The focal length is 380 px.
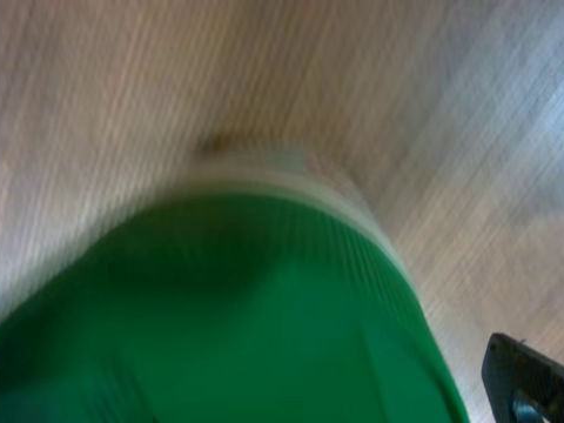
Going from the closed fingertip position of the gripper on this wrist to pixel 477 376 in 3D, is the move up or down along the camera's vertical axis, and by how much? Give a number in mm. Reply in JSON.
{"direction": "down", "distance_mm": 28}

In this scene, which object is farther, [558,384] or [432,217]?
[432,217]

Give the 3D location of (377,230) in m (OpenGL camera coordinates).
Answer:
(0.032, -0.006, -0.126)

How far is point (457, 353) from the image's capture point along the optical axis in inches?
5.41

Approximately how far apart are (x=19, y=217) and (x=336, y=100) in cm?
11.3

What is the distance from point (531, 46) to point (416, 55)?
0.033 metres

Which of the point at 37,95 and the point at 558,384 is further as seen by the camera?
the point at 37,95

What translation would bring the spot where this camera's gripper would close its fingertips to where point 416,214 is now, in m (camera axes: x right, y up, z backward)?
(0.040, 0.034, -0.028)

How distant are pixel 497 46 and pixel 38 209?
154 millimetres

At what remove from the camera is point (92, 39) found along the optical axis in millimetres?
114

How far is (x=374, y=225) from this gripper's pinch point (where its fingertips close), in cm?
5.0

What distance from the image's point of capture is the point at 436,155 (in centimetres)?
11.7

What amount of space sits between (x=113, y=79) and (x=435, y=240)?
11.4 cm

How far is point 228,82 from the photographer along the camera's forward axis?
11.4 cm

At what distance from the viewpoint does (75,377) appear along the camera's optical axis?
0.081m

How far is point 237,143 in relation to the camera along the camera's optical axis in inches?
4.73

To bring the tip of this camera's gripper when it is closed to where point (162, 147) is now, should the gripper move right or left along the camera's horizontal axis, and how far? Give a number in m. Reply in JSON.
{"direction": "left", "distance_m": 0.042}

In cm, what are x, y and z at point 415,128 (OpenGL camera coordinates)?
(4.1, 2.5, -11.5)

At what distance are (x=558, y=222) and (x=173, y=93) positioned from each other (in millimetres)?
131

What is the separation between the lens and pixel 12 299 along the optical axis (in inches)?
5.60

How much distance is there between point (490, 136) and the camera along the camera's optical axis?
0.376 ft

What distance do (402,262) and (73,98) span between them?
11.8cm

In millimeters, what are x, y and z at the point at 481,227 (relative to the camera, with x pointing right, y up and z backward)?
(66, -5, -123)

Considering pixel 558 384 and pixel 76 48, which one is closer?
pixel 558 384

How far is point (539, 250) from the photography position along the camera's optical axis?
0.124 meters
